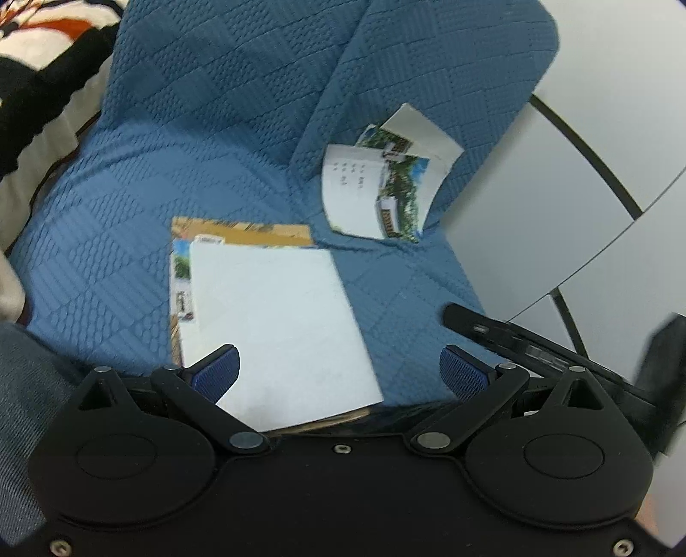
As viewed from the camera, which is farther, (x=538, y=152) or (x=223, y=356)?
(x=538, y=152)

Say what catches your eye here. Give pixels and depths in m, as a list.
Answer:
- blue sofa seat [129,240]: 0.335 m
- photo brochure [373,193]: 0.580 m

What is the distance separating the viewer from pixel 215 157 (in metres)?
0.497

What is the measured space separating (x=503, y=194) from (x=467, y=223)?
0.121 meters

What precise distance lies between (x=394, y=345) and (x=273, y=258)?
0.203 m

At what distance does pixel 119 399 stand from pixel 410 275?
1.665 ft

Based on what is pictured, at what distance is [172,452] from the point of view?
50mm

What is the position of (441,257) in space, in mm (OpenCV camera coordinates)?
(215, -17, 618)

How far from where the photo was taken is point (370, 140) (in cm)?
52.8

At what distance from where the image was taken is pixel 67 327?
9.38 inches

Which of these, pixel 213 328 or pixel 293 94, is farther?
pixel 293 94

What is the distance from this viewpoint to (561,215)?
52.7 centimetres

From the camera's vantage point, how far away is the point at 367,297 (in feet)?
1.518

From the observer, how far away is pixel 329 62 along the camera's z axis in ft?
1.407

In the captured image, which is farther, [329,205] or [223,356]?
[329,205]

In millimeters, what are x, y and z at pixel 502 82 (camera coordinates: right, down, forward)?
(312, -339, 463)

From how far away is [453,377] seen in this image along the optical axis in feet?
0.396

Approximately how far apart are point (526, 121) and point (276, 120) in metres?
0.544
